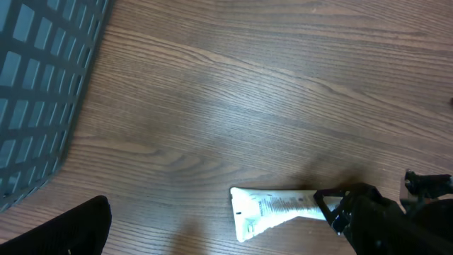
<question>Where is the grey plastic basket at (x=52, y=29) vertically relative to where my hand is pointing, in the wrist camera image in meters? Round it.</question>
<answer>up by 0.06</answer>
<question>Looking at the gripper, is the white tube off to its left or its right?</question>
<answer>right</answer>
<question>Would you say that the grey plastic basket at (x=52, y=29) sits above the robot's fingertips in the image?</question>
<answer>yes</answer>
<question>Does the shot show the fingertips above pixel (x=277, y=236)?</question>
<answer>yes</answer>
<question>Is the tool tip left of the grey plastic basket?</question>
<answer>no</answer>
